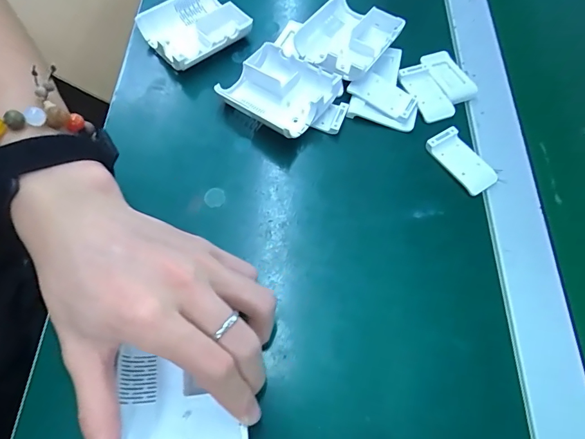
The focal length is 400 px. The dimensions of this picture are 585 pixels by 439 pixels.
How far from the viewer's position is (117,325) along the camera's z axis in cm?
17.9

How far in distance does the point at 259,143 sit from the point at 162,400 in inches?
7.65

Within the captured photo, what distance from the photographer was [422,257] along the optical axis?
0.923 feet

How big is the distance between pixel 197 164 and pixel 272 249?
9.0 cm

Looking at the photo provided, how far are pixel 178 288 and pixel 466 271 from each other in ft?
0.650

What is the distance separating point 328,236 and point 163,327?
140mm

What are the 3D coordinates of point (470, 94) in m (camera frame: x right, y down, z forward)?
(0.153, -0.107, 0.342)

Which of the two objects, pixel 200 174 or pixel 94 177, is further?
pixel 200 174

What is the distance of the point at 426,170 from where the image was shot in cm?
31.0

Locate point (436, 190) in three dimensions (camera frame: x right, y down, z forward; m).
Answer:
(0.109, -0.022, 0.303)

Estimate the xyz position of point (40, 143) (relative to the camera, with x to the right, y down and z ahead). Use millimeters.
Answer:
(-140, -42, 222)

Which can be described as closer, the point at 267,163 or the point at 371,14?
the point at 267,163

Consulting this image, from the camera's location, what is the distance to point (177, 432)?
21.8 cm

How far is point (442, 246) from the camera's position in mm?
287

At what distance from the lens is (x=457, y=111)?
13.43 inches

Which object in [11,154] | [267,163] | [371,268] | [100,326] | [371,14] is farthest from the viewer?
[371,14]

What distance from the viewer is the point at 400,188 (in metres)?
0.300

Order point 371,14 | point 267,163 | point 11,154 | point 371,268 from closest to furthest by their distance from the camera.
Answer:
1. point 11,154
2. point 371,268
3. point 267,163
4. point 371,14

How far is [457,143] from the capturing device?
32.0cm

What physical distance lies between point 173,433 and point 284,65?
278 mm

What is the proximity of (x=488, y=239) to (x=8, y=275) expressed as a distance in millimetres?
334

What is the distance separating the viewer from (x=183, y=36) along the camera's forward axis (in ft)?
1.176

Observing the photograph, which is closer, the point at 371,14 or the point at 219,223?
the point at 219,223
